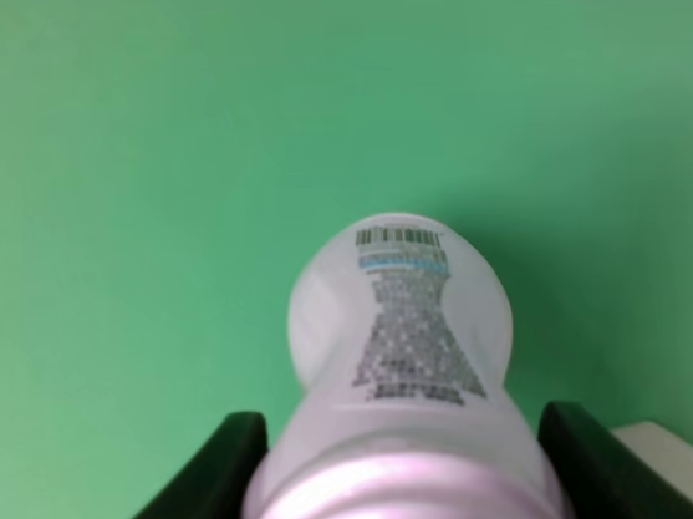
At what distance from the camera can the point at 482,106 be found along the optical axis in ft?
1.057

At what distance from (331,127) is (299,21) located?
4.3 centimetres

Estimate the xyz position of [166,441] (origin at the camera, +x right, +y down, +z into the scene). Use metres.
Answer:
(-0.077, 0.077, 0.324)

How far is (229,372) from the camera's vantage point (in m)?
0.323

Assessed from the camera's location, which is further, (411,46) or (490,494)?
(411,46)

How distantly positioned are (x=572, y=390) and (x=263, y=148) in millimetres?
179

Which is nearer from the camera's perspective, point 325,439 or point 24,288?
point 325,439

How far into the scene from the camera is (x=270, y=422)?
329 millimetres

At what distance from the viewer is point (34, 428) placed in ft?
1.033

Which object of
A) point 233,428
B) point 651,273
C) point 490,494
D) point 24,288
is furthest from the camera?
point 651,273

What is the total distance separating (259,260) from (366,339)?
0.686ft

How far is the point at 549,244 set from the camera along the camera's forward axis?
1.104ft

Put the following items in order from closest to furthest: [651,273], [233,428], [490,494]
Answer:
[490,494] → [233,428] → [651,273]

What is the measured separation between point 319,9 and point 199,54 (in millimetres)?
51

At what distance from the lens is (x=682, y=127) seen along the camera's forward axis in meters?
0.337

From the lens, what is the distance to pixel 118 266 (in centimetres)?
31.0

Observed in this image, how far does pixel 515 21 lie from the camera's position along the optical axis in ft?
1.046

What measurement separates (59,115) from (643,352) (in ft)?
0.899

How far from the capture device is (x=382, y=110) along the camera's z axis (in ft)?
1.038

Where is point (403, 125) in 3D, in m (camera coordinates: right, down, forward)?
(0.024, -0.057, 0.319)

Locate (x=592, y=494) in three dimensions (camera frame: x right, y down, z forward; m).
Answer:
(0.032, 0.030, 0.097)
